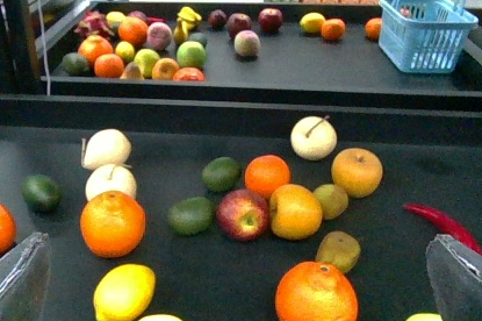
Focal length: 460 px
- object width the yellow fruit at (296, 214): 8 centimetres
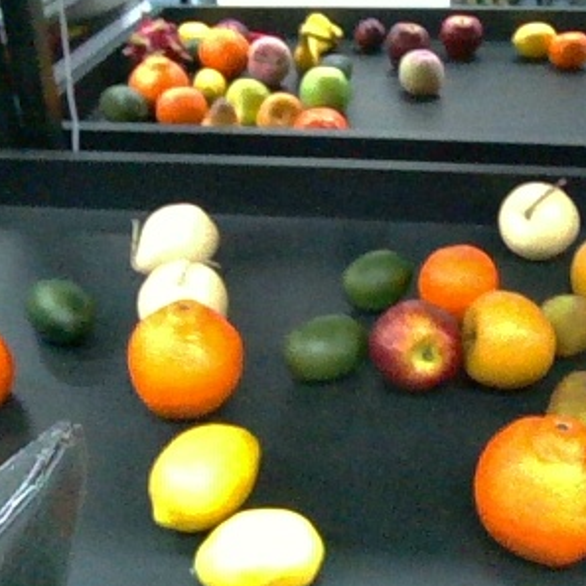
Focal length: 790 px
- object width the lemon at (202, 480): 8 centimetres
